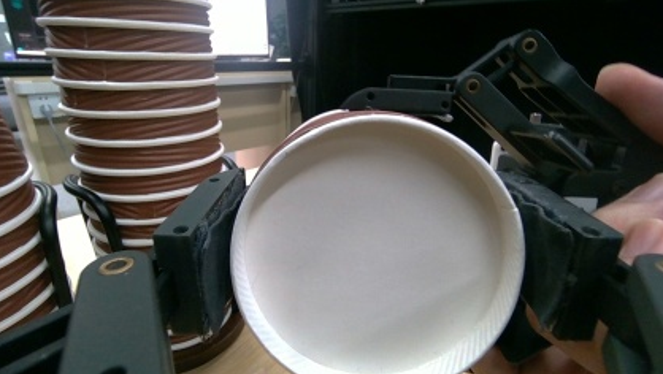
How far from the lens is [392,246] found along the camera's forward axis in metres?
0.09

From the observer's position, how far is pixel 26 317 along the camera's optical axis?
0.542 feet

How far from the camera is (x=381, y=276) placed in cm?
8.8

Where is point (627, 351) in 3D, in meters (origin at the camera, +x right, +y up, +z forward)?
(0.056, -0.031, 0.065)

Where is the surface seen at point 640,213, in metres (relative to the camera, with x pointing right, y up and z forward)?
(0.102, -0.009, 0.113)

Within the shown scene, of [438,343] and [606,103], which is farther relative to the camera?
[606,103]

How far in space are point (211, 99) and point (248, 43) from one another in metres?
2.08

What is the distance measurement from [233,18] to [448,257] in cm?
224.1

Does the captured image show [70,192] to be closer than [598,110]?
No

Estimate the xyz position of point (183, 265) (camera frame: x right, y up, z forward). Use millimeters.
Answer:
(-32, -17, 73)

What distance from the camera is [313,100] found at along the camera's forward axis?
1656 millimetres

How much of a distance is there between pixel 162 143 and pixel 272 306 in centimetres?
13.7

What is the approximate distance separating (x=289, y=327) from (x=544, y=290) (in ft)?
0.20

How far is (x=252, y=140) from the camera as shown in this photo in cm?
196.0

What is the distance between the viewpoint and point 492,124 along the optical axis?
0.432 feet

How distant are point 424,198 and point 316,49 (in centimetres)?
160.2

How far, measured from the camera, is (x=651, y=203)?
11.5cm

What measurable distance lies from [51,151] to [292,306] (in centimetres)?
161.4

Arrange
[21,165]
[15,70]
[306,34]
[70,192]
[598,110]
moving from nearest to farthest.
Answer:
[598,110], [21,165], [70,192], [15,70], [306,34]

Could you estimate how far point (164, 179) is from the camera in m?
0.19

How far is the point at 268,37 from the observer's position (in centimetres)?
212.5

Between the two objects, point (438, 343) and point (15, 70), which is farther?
point (15, 70)

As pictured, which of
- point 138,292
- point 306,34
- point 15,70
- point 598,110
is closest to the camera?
point 138,292
